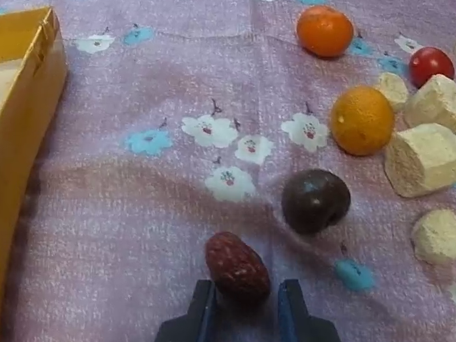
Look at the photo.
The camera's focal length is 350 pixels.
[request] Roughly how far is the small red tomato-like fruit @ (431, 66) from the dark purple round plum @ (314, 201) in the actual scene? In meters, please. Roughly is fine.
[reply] 0.13 m.
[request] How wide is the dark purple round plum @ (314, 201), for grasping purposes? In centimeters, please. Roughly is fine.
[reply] 3 cm.
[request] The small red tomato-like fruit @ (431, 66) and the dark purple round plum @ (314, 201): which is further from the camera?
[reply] The small red tomato-like fruit.
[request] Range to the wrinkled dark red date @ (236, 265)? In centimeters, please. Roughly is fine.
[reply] 12 cm.
